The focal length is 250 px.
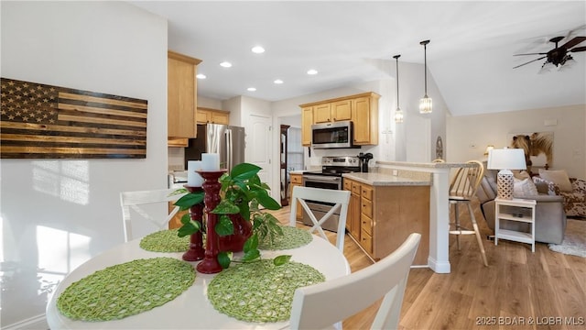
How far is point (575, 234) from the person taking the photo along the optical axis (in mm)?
3682

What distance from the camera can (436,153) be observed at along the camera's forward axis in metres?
5.37

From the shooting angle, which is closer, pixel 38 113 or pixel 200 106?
pixel 38 113

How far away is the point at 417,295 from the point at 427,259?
2.23 feet

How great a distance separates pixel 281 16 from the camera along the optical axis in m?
2.34

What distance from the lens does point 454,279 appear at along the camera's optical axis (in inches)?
91.4

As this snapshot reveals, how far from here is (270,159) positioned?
221 inches

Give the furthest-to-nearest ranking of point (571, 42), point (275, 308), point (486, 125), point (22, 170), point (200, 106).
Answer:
1. point (486, 125)
2. point (200, 106)
3. point (571, 42)
4. point (22, 170)
5. point (275, 308)

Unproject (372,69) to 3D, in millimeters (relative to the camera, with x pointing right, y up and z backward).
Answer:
(1168, 1411, -3676)

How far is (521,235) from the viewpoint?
10.3ft

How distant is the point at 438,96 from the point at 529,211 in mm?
3224

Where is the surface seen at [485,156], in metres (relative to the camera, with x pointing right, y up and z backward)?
(5.26, 0.24, -6.80)

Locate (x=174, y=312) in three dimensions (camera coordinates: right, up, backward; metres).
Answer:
(-0.30, -0.37, -0.62)

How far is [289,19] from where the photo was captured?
2.40 m

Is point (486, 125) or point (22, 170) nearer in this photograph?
point (22, 170)

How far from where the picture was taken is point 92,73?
1906 millimetres

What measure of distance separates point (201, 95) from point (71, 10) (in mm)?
3356

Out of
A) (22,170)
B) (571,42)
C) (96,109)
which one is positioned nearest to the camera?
(22,170)

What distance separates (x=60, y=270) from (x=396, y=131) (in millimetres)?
4188

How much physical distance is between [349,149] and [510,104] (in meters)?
4.89

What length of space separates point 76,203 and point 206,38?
2.00 m

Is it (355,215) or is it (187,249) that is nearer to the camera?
(187,249)

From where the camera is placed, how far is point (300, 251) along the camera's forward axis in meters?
1.04
